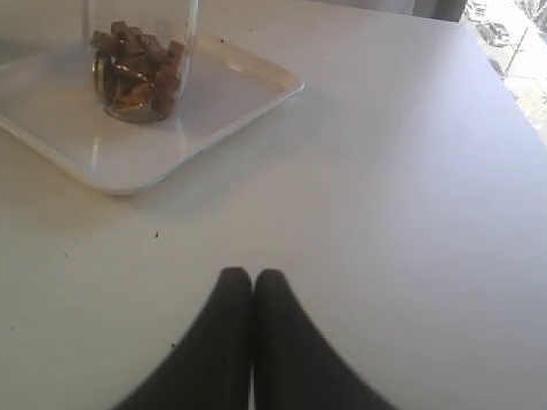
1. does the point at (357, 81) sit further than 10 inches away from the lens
Yes.
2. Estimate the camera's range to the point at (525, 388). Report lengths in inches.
Close to 12.1 inches.
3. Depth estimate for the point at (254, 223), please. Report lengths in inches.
Estimated at 14.4 inches.
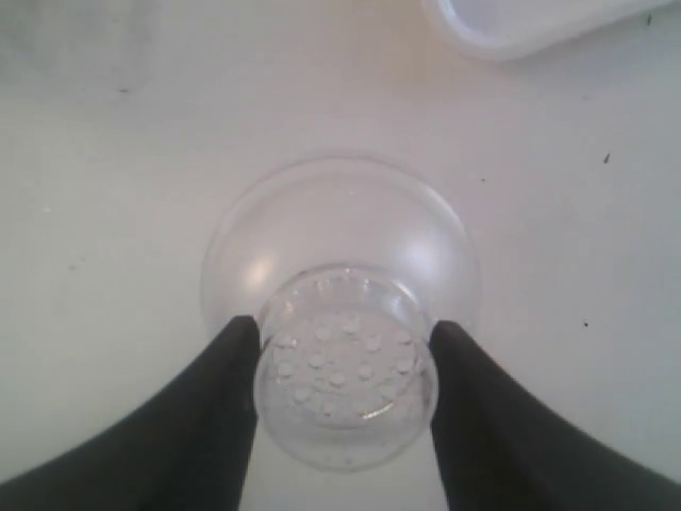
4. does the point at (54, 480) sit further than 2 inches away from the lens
Yes.
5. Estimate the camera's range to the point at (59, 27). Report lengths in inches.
Close to 9.1 inches.
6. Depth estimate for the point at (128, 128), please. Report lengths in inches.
Estimated at 9.5 inches.
